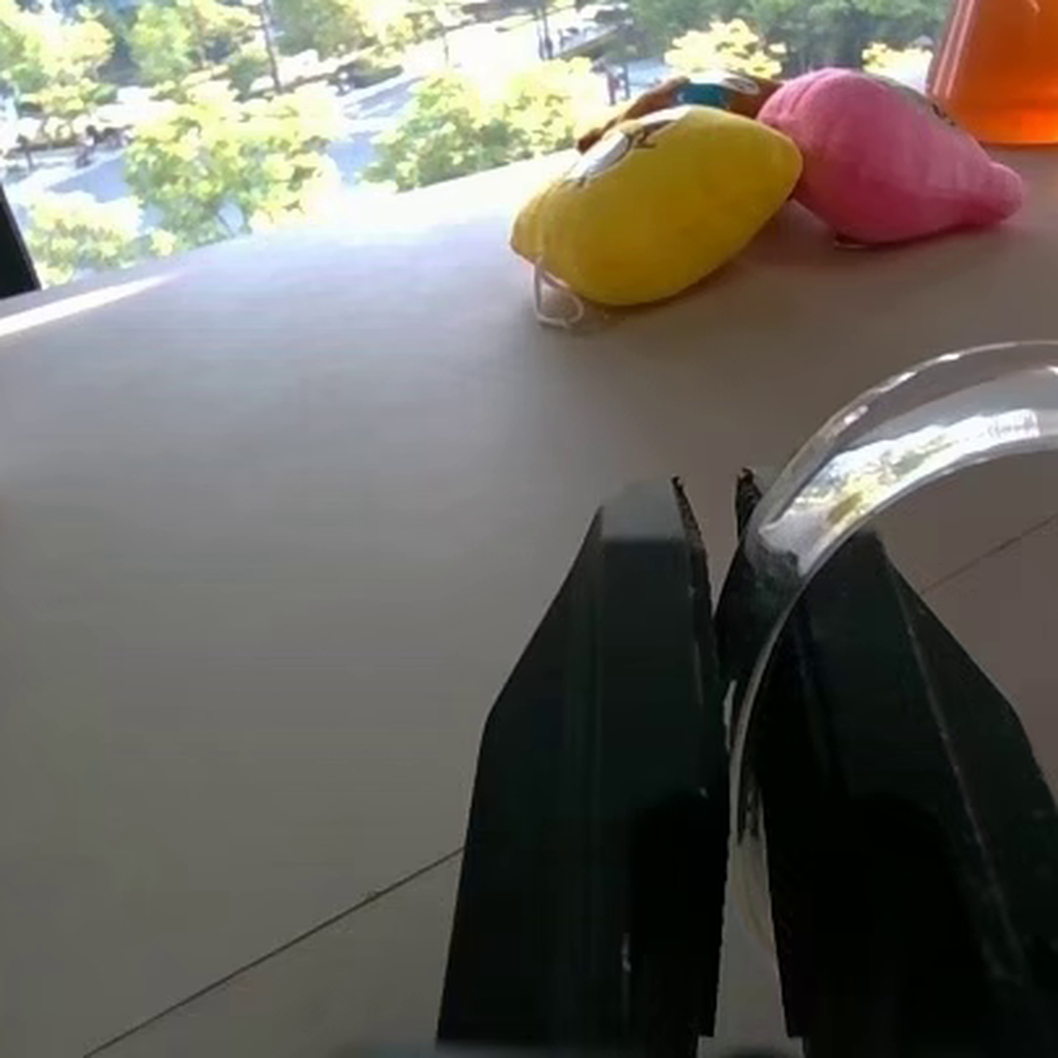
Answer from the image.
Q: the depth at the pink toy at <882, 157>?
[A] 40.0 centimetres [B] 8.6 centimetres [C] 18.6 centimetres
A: A
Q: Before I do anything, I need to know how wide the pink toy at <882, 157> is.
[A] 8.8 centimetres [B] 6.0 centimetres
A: B
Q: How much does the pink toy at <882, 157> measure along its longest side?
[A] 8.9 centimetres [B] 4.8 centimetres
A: A
